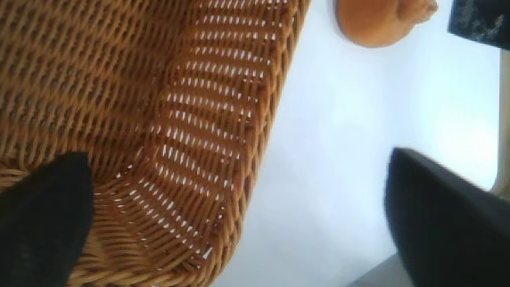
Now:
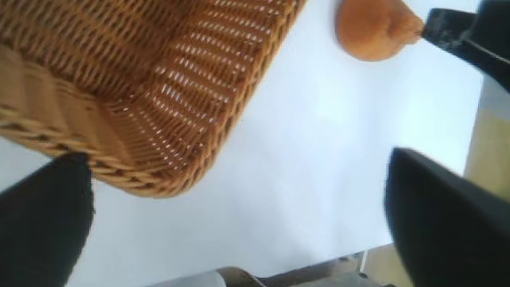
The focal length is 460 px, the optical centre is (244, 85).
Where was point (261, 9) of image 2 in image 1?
[255, 36]
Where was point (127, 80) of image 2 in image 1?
[121, 151]
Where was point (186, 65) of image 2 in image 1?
[184, 118]
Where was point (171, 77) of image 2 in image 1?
[170, 136]
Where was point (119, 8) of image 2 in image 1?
[92, 73]
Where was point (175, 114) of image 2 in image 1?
[183, 181]
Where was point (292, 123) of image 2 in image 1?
[314, 134]
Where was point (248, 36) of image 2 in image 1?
[246, 72]
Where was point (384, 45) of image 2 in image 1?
[395, 28]
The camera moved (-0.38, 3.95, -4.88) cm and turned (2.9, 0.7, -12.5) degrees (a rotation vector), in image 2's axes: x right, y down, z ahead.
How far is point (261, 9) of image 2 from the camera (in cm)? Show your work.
Same point in image 1: (255, 36)
Lens distortion: small
With the camera's turn undone = (255, 36) rotated by (-2.9, -0.7, 12.5) degrees = (257, 62)
Shift in y = 62 - 9 = 53 px
Pixels from centre = 62 - 85 = -23 px
Depth = (focal length · move down - pixels from centre · move ahead) / shift = (460 · 3.95 - (-23) · (-4.88)) / 53 = (1817 - 112.24) / 53 = 1704.76 / 53 = 32.2 cm
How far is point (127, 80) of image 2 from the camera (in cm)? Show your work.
Same point in image 1: (121, 151)
Lens distortion: small
With the camera's turn undone = (121, 151) rotated by (-2.9, -0.7, 12.5) degrees = (100, 146)
Shift in y = 146 - 80 = 66 px
Pixels from centre = 146 - 85 = 61 px
Depth = (focal length · move down - pixels from centre · move ahead) / shift = (460 · 3.95 - 61 · (-4.88)) / 66 = (1817 - (-297.68)) / 66 = 2114.68 / 66 = 32.0 cm
